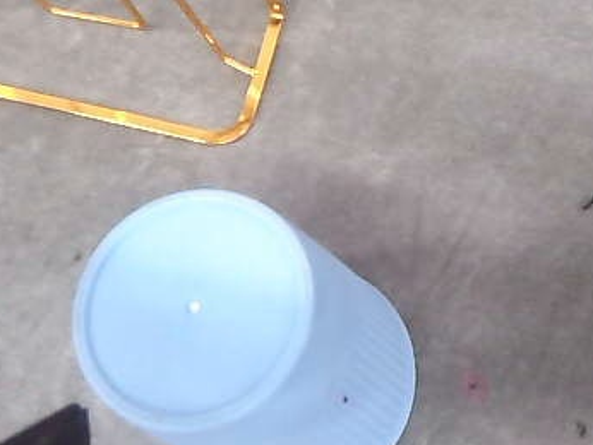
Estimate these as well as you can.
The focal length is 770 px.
Q: Quick sanity check: the surface at (101,411) more than 700 mm out from the camera? (Y/N)
A: N
Q: does the surface at (420,240) exceed 500 mm in distance from the camera
(Y/N)
A: N
Q: Depth reading at the surface at (62,202)? Measure in mm. Digits only.
A: 320
